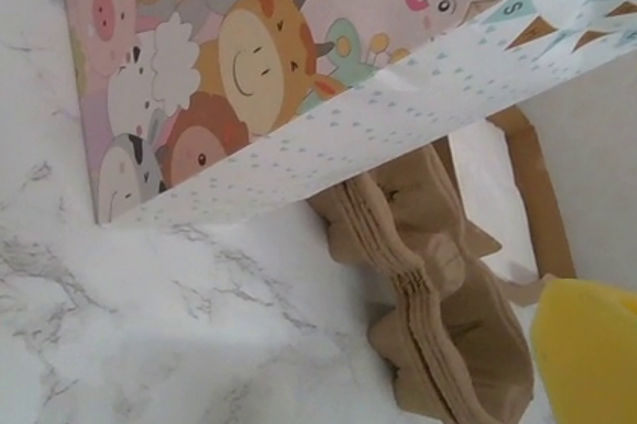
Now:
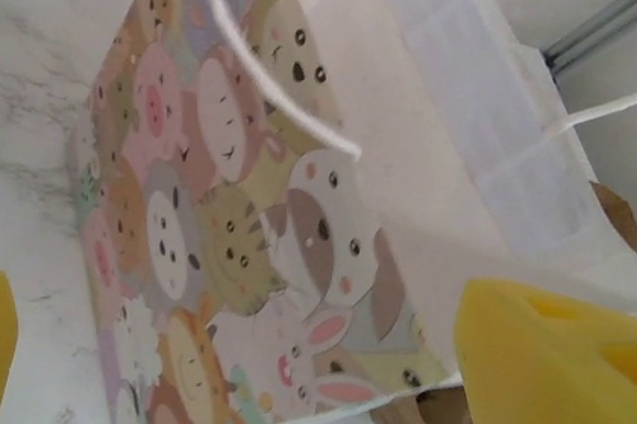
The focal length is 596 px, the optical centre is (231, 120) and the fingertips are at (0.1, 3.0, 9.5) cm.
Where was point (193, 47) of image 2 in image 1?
out of view
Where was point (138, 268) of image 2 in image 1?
out of view
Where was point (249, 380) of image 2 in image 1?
[357, 29]
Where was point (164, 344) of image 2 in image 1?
[210, 52]
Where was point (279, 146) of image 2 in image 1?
out of view
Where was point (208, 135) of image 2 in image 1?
out of view
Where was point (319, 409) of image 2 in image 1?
[471, 12]
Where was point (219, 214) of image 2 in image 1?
out of view
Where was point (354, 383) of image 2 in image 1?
out of view
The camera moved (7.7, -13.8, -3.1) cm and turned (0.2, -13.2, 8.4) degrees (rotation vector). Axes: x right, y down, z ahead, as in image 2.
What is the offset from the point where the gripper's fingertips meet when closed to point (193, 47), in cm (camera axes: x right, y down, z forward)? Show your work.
Match in image 1: out of view, so can't triangulate
Estimated depth ~ 25.2 cm
Right of the camera = (x - centre x) * depth / focal length = (193 - 231) * 25.2 / 596 = -1.6 cm
Down from the camera = (y - centre y) * depth / focal length = (47 - 120) * 25.2 / 596 = -3.1 cm
Offset = (right, down, depth) - fingertips = (-1.6, -3.1, 25.2) - (0.1, 3.0, 9.5) = (-1.7, -6.1, 15.7) cm
Between the fingers? no
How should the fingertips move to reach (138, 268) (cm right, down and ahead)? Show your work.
Match in image 1: out of view, so can't triangulate
Estimated depth ~ 30.7 cm
Right of the camera = (x - centre x) * depth / focal length = (138 - 231) * 30.7 / 596 = -4.8 cm
Down from the camera = (y - centre y) * depth / focal length = (268 - 120) * 30.7 / 596 = 7.6 cm
Offset = (right, down, depth) - fingertips = (-4.8, 7.6, 30.7) - (0.1, 3.0, 9.5) = (-4.9, 4.6, 21.2) cm
Between the fingers? no
